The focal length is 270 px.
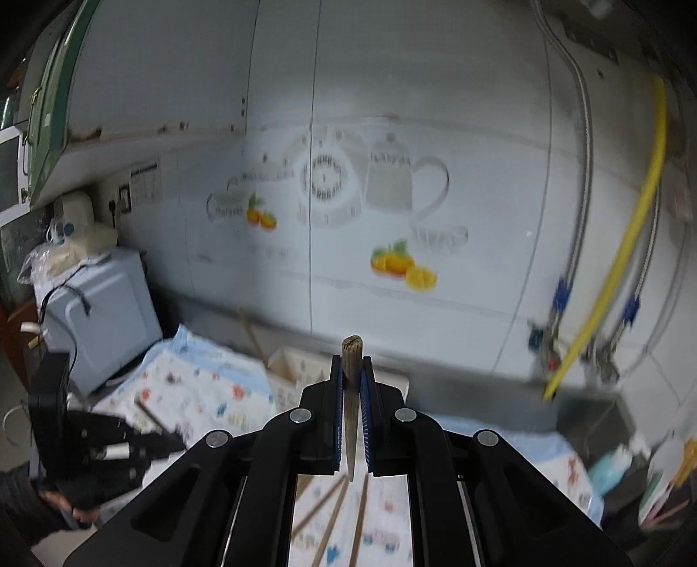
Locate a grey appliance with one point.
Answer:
(105, 314)

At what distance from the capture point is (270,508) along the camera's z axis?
1.71 inches

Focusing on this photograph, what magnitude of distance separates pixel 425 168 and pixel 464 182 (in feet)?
0.173

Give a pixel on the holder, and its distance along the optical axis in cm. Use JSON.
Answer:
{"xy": [292, 371], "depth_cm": 40.7}

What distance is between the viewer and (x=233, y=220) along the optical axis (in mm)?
446

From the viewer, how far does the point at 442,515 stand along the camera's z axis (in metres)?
0.041

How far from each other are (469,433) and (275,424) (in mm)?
457

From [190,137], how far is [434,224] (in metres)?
0.386

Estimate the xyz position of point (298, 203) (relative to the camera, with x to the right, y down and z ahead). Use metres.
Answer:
(-0.076, -0.142, 0.390)

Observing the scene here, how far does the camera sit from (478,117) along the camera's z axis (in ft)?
0.825

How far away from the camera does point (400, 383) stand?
345 mm

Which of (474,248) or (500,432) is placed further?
(500,432)

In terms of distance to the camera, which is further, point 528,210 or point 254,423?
point 254,423

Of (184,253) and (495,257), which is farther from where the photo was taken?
(184,253)

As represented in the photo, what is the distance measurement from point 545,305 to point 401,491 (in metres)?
0.351

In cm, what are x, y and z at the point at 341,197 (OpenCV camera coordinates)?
(-0.9, -14.1, 36.3)

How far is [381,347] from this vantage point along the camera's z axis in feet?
1.479

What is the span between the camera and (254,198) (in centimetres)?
41.1

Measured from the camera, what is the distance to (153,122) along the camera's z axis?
20.8 cm
